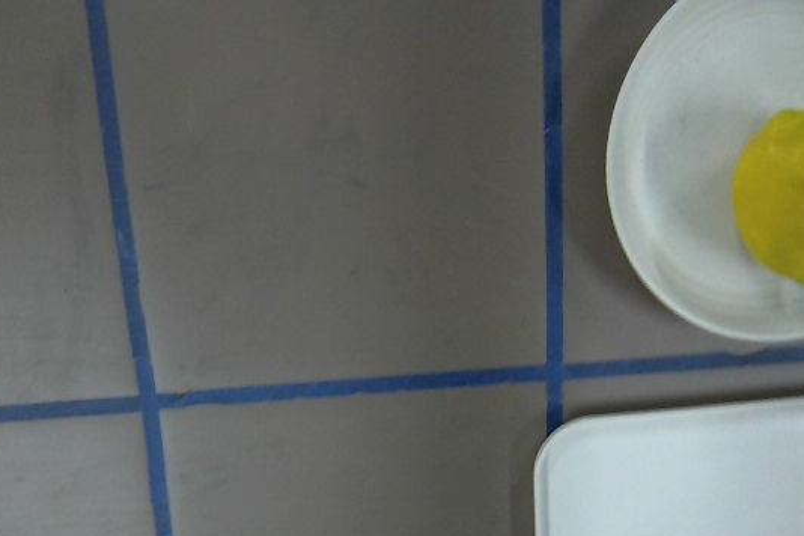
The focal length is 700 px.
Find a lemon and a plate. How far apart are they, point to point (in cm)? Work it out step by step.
Lemon: at (789, 173), depth ~ 33.4 cm
Plate: at (721, 63), depth ~ 37.3 cm
Offset in the image plane ~ 7.1 cm
Depth offset = 37.3 - 33.4 = 3.9 cm
Distance = sqrt(offset in the image plane**2 + depth offset**2) = sqrt(7.1**2 + 3.9**2) = 8.1 cm
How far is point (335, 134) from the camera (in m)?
0.377
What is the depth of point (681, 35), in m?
0.363
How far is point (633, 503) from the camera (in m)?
0.429
